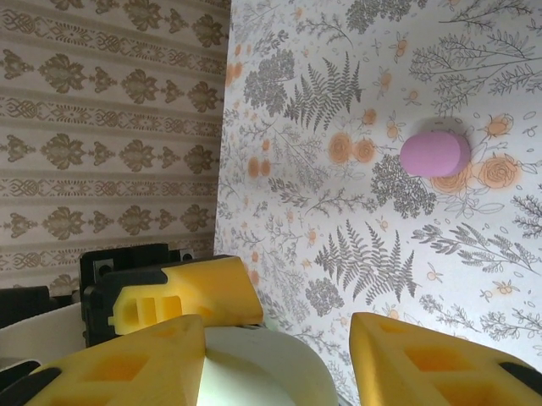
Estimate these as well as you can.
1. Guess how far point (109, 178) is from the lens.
Approx. 0.68 m
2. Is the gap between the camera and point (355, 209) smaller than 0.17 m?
No
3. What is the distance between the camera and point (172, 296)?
Approx. 0.12 m
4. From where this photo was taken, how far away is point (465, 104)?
Approx. 0.30 m
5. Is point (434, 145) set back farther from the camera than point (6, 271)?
No
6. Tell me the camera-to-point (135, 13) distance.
Approx. 0.64 m
